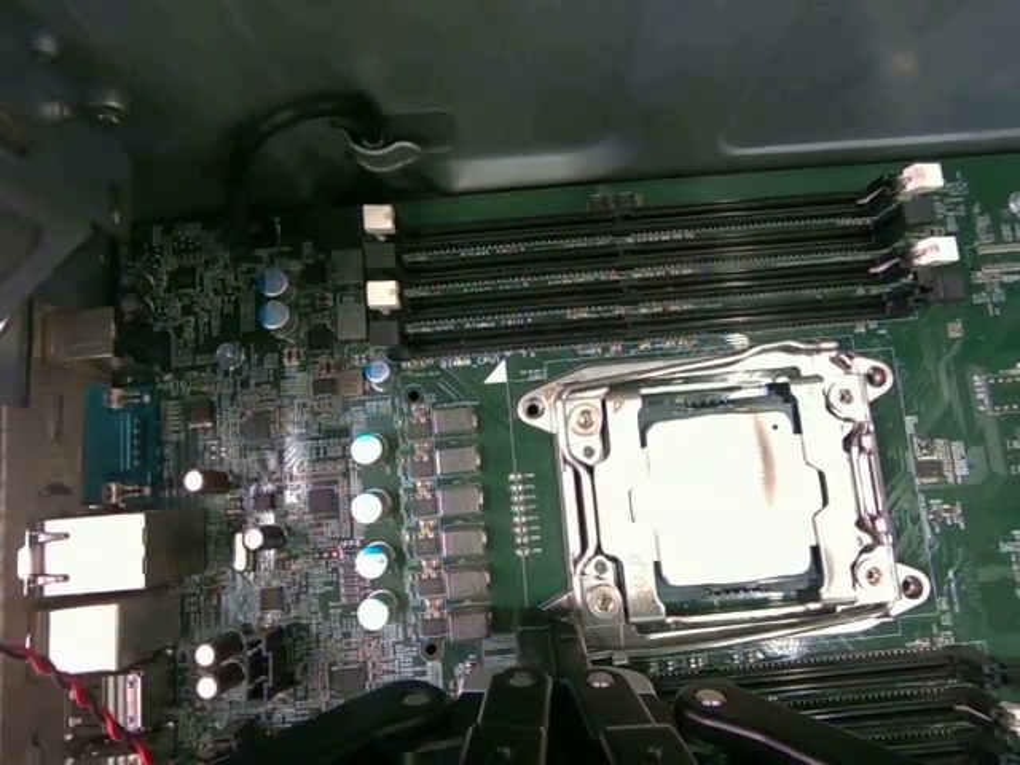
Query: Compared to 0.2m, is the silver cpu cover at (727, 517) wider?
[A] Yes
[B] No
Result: [B]
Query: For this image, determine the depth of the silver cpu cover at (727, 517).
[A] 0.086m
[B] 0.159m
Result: [B]
